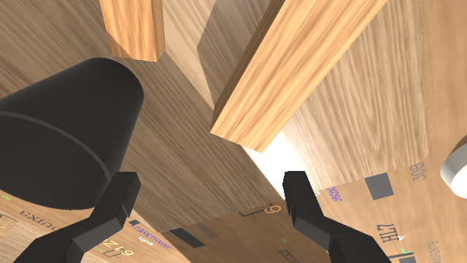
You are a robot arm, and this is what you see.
Q1. how far ahead along the gripper direction is the block near (286, 65)
No need to be exact.
A1. Roughly 7cm.

Q2. How far ahead, along the approach direction, is the cup from the gripper fingers? No need to be exact.
A2. Roughly 3cm.

Q3. Is the gripper going to be short of point (161, 204) even after moving 30cm in the direction it points?
A3. Nope.

